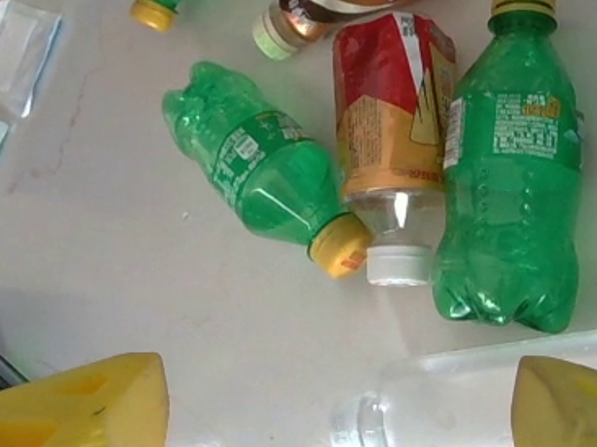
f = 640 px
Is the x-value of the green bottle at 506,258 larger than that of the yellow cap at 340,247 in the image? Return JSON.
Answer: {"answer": "yes"}
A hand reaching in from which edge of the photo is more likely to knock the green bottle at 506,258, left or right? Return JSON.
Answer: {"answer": "right"}
